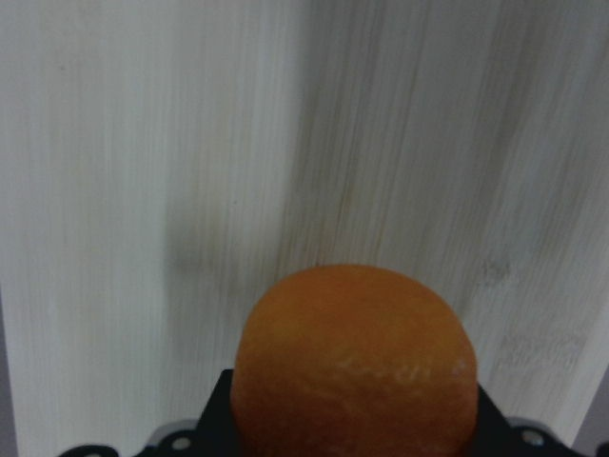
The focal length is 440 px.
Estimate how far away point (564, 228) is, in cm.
16.4
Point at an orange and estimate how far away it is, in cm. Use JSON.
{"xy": [356, 362], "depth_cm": 11.7}
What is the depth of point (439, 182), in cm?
15.2
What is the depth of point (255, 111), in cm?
13.7
